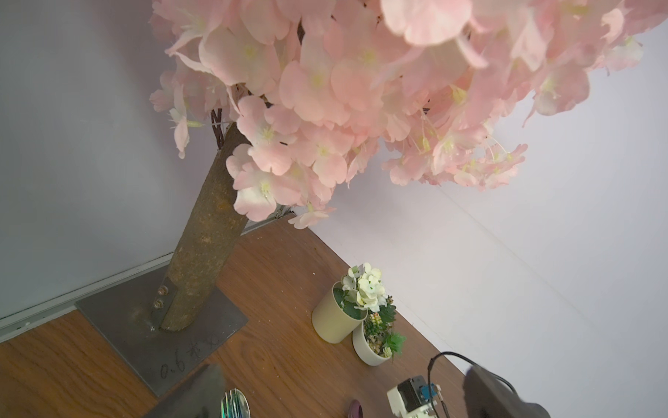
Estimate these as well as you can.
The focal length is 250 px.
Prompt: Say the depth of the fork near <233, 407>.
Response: 28.4 cm

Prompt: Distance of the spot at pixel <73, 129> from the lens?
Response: 22.7 cm

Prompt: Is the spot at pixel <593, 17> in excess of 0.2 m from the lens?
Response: No

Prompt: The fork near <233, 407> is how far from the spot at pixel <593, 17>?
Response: 41.5 cm

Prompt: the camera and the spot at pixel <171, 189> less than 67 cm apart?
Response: Yes

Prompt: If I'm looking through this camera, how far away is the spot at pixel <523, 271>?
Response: 54.8 cm

